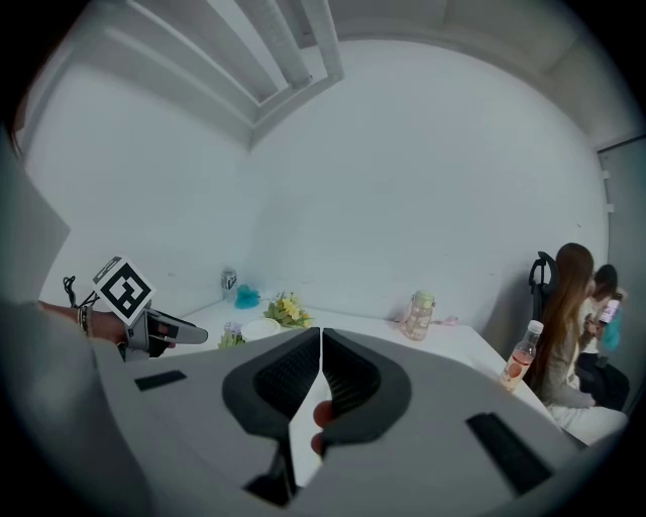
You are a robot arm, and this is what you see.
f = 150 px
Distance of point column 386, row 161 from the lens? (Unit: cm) The camera is 55.8 centimetres from point column 386, row 161.
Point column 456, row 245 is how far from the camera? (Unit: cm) I'd say 51.6 centimetres.
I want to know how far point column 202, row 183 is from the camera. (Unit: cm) Estimated at 51.2 centimetres.
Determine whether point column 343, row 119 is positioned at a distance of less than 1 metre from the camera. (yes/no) Yes.
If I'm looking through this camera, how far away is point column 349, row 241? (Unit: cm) 63.6 centimetres.
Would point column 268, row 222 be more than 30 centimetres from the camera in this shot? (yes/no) Yes.
